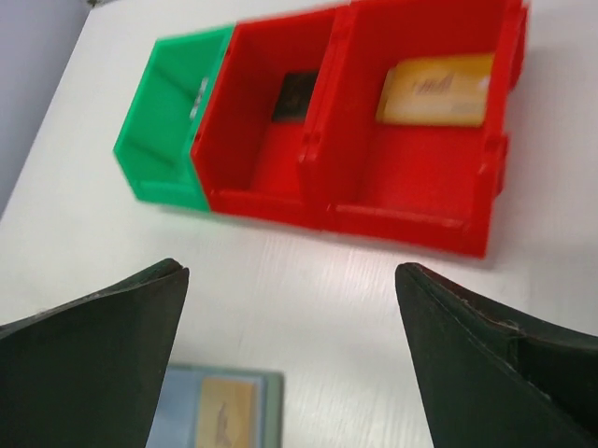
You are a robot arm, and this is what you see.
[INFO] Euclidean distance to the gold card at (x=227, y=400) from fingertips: 21.6 centimeters
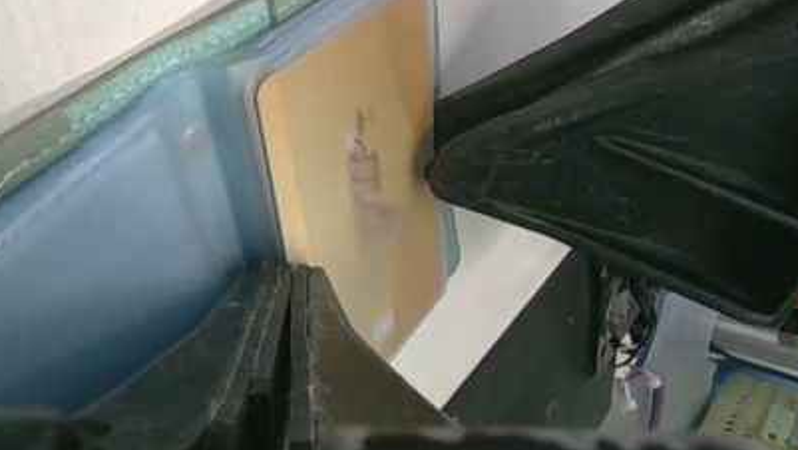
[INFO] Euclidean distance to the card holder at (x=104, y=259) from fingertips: 4.1 centimeters
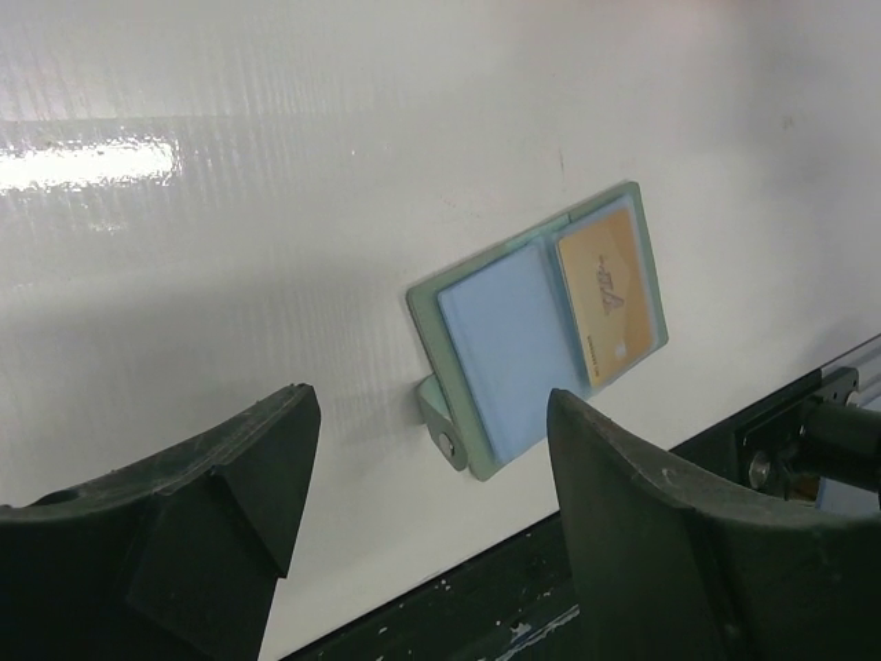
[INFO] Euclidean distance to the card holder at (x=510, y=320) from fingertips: 12.0 centimeters
